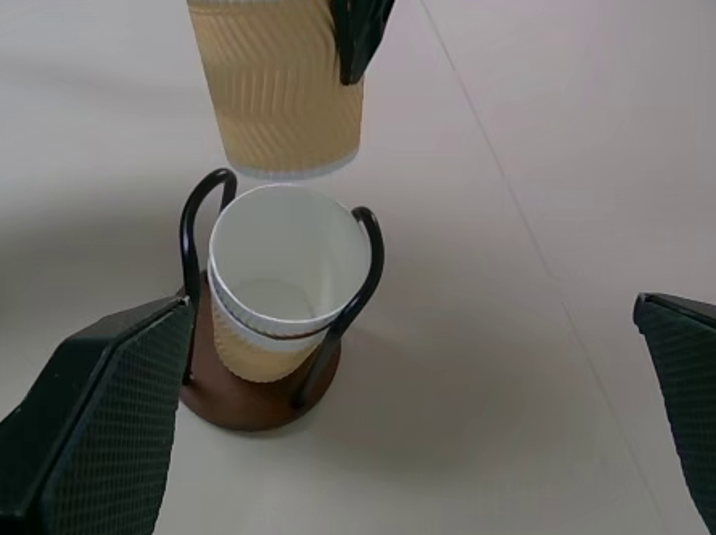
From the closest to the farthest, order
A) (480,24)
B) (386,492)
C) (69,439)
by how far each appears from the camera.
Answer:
(69,439), (386,492), (480,24)

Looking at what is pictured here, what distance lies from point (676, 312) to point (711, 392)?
0.013m

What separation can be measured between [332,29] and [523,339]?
0.270 meters

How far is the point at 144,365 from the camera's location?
81 mm

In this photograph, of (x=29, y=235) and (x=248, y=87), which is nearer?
(x=248, y=87)

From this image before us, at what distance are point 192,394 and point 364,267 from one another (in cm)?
12.7

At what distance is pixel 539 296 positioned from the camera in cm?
44.0

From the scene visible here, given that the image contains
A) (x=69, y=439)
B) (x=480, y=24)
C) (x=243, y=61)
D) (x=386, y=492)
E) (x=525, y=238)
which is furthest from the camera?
(x=480, y=24)

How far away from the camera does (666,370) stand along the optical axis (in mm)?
97

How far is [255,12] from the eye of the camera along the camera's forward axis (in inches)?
7.94

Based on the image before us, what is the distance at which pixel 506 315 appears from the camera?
42.6cm

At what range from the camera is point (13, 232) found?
36.3 centimetres

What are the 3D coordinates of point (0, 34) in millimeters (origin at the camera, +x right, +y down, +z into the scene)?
(-245, -160, 423)

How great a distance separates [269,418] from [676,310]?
280 mm

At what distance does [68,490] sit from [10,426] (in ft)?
0.033

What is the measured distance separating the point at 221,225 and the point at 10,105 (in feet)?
0.716

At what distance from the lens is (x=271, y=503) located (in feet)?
1.090

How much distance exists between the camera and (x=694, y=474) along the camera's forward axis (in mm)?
89

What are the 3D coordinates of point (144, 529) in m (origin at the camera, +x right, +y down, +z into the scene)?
(-0.027, 0.033, 0.080)

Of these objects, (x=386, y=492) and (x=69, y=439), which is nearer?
(x=69, y=439)

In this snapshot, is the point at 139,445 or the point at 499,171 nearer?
the point at 139,445

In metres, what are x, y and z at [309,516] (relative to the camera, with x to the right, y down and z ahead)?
(-0.025, 0.131, 0.334)

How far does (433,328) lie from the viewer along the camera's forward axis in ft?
1.329
